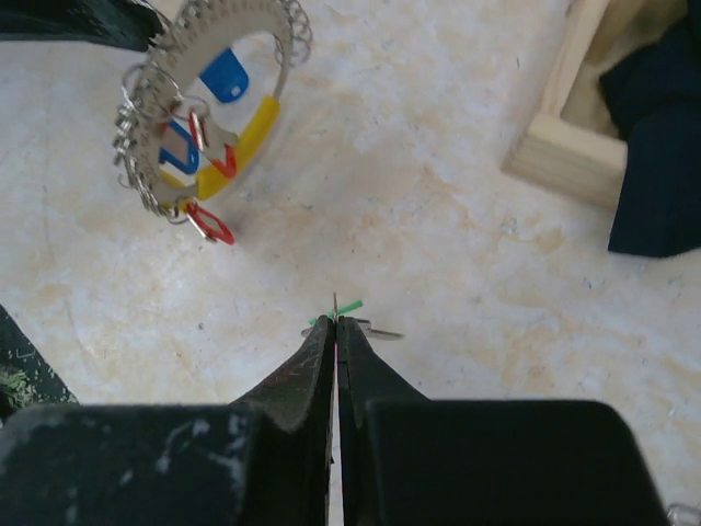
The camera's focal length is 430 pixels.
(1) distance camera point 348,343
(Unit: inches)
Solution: approx. 4.4 inches
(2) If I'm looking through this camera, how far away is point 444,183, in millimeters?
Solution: approx. 277 millimeters
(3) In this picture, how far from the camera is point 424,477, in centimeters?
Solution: approx. 3.1 centimeters
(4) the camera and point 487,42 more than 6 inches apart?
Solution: yes
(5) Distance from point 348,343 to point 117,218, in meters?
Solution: approx. 0.238 meters
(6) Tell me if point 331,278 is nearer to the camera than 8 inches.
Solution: no
